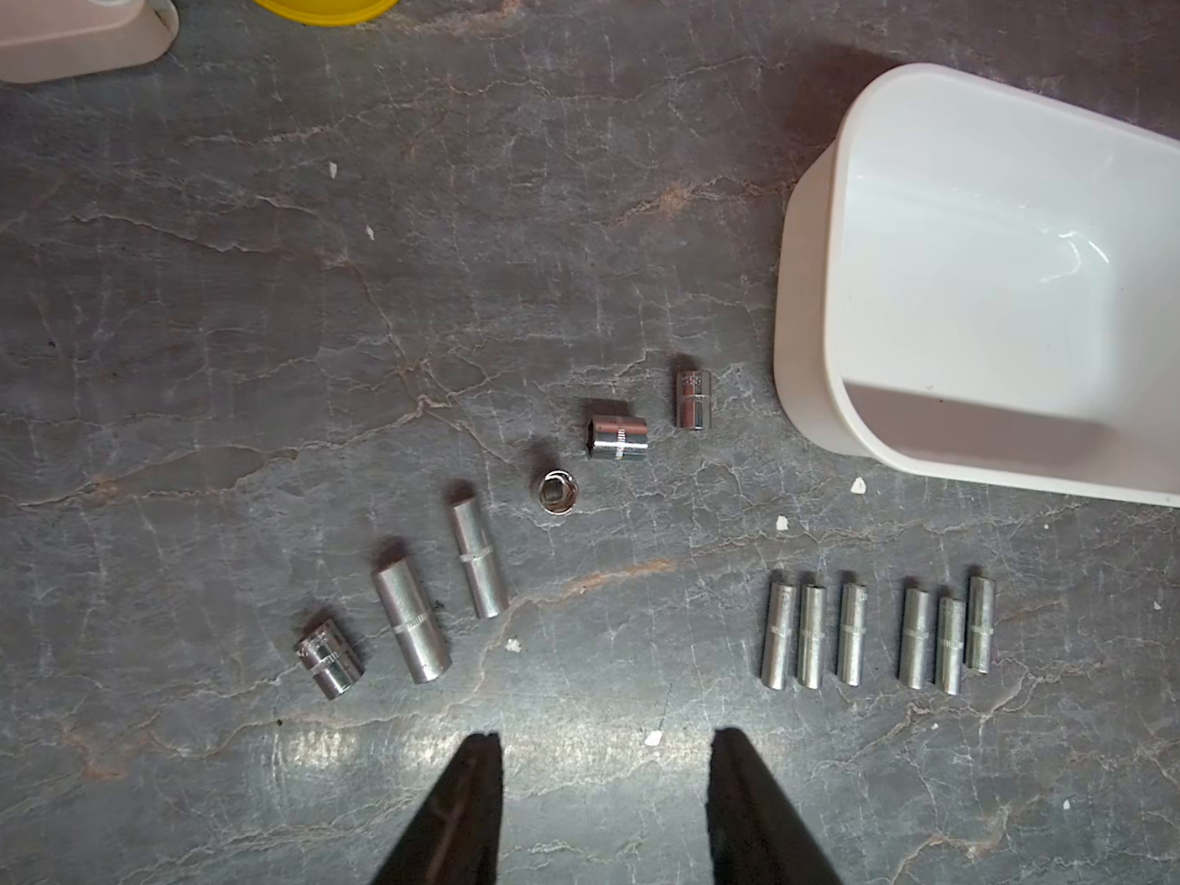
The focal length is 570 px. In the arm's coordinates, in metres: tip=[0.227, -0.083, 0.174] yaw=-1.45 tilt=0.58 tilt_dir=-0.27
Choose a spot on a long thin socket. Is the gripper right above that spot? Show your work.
Long thin socket: at (919, 601)
Spot straight below the gripper: (517, 580)
Offset right in the image ≈ 0.208 m
Offset up in the image ≈ -0.019 m
Image right, in the arm's axes = (cos(yaw), sin(yaw)) = (cos(-1.45), sin(-1.45)) = (0.121, -0.993)
Image up, in the arm's axes = (-sin(yaw), cos(yaw)) = (0.993, 0.121)
Move = offset right × image right + offset up × image up = 0.208 × (0.121, -0.993) + (-0.019) × (0.993, 0.121) = (0.006, -0.209) m
Target = tip + move = (0.227, -0.083) + (0.006, -0.209) = (0.233, -0.292) m
Length of the move = √(0.006² + (-0.209)²) = 0.209 m
Lined up (within 0.02 m)? 0.209 ≥ 0.02, so no
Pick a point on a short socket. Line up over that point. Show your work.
Short socket: at (326, 653)
Spot straight below the gripper: (517, 580)
Offset right in the image ≈ -0.076 m
Offset up in the image ≈ -0.021 m
Image right, in the arm's axes = (cos(yaw), sin(yaw)) = (cos(-1.45), sin(-1.45)) = (0.121, -0.993)
Image up, in the arm's axes = (-sin(yaw), cos(yaw)) = (0.993, 0.121)
Move = offset right × image right + offset up × image up = -0.076 × (0.121, -0.993) + (-0.021) × (0.993, 0.121) = (-0.030, 0.073) m
Target = tip + move = (0.227, -0.083) + (-0.030, 0.073) = (0.197, -0.010) m
Length of the move = √((-0.030)² + 0.073²) = 0.079 m
Lined up to begin with (within 0.02 m)? 0.079 ≥ 0.02, so no
